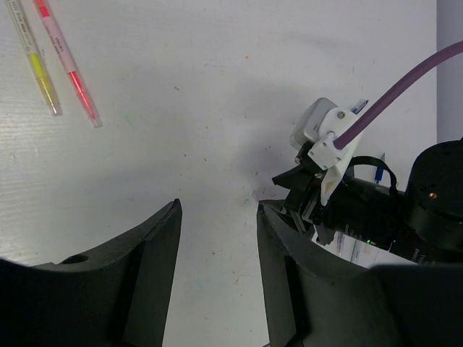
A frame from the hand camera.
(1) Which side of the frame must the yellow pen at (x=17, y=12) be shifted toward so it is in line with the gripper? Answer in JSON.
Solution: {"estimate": "right"}
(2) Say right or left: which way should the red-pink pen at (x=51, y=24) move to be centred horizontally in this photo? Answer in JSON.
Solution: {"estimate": "right"}
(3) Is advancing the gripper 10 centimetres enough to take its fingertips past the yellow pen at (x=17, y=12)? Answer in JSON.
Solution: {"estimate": false}
